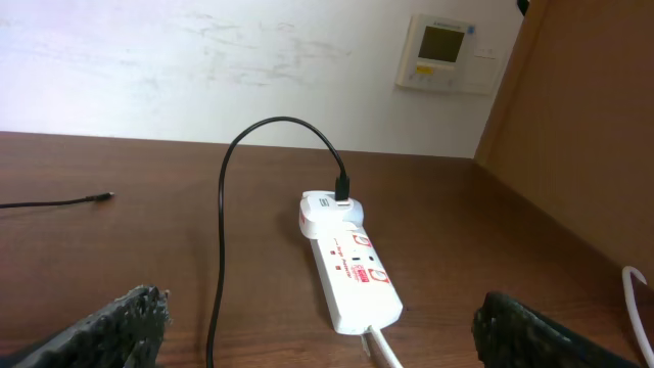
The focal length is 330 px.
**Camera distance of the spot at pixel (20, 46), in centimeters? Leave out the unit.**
46.5

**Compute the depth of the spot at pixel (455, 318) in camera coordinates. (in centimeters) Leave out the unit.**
33.2

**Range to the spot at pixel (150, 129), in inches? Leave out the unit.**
22.1

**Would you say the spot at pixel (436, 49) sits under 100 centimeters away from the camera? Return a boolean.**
True

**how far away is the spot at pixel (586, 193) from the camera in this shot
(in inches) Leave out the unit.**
20.8

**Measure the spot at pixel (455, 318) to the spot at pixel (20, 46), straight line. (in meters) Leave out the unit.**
0.663

